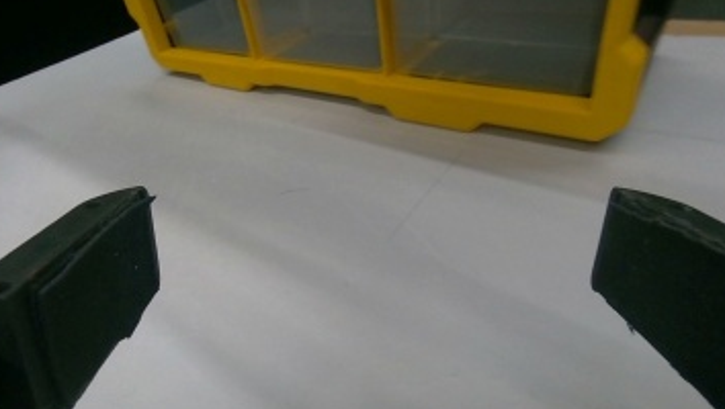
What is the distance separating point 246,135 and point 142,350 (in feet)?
0.548

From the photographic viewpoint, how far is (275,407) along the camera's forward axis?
0.148m

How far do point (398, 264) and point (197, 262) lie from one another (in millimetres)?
94

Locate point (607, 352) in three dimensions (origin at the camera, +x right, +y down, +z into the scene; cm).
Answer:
(8.0, 4.8, 15.1)

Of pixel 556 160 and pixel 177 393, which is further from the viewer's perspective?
pixel 556 160

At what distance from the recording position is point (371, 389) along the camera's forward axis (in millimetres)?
150

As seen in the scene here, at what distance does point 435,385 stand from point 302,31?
0.817 feet

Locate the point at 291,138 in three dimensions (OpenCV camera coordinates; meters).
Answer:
(-0.047, -0.044, 0.291)

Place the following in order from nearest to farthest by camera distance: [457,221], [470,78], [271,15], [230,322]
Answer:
[230,322] < [457,221] < [470,78] < [271,15]

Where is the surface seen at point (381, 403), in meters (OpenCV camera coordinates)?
(0.006, 0.064, 0.145)

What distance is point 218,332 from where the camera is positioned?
174mm

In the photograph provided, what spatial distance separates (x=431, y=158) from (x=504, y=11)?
84 mm

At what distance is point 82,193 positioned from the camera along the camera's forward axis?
26.6 cm

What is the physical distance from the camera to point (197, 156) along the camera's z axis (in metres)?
0.287

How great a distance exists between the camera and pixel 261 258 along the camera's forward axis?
20.4 centimetres

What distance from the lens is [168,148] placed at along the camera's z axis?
0.984 feet

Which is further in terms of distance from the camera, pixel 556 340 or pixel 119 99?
pixel 119 99

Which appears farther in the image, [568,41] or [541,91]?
[541,91]

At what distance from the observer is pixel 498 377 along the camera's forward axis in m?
0.148

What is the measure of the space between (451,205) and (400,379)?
0.306 feet

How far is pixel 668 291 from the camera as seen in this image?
7.8 cm

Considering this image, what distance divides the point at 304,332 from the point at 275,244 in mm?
54

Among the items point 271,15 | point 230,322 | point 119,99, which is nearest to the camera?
point 230,322
